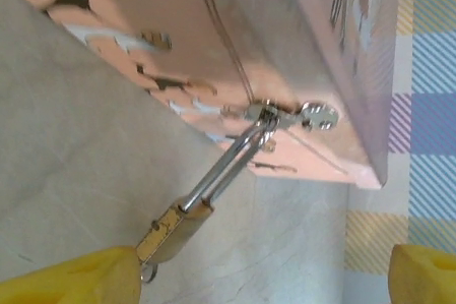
[INFO] L/R of the padlock at pixel (173, 232) w.r.t. gripper: left
[INFO] the padlock at pixel (173, 232) depth (from camera): 6 inches
